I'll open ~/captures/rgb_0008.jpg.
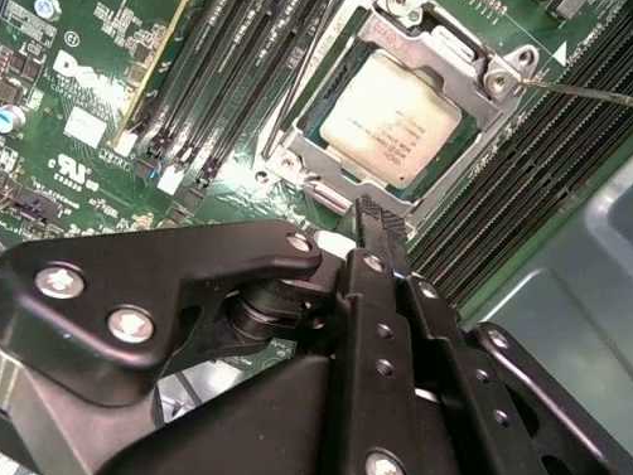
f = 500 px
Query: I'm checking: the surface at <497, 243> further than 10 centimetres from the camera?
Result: Yes
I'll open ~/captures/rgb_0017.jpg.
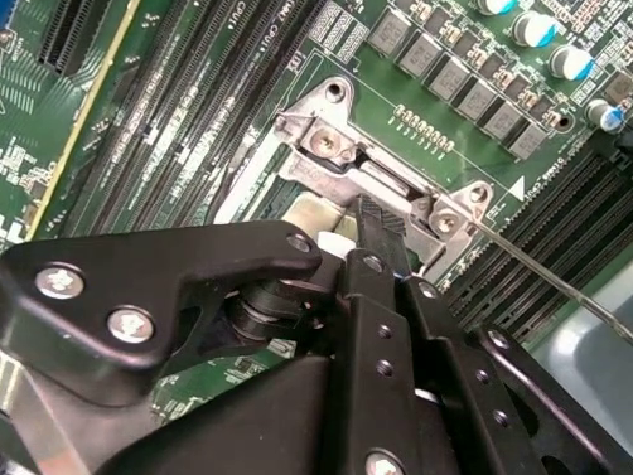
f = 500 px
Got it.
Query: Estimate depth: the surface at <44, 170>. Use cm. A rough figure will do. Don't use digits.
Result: Sixteen centimetres
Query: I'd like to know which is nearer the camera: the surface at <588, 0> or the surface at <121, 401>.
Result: The surface at <121, 401>
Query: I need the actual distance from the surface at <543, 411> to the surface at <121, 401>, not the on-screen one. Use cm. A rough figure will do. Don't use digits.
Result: Eight centimetres
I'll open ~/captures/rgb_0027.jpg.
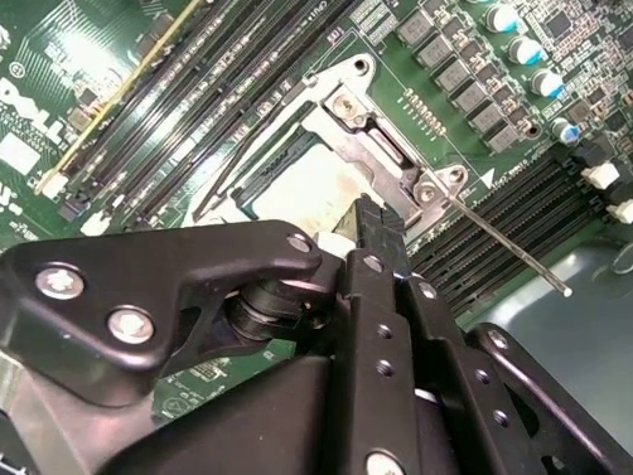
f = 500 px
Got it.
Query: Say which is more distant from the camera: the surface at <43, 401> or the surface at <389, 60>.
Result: The surface at <389, 60>
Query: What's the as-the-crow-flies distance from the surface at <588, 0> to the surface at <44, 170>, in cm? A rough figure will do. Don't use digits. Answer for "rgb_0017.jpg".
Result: Sixteen centimetres
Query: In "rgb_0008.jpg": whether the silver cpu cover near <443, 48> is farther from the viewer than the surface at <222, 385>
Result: No
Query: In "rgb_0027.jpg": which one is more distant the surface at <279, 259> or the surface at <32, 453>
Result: The surface at <279, 259>
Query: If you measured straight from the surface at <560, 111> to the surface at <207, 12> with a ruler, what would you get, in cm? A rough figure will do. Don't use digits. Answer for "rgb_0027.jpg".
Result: Thirteen centimetres
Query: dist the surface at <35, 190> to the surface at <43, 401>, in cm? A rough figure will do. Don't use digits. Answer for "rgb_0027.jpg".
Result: Sixteen centimetres
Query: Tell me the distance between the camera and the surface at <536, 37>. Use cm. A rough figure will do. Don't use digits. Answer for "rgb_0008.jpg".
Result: Eighteen centimetres
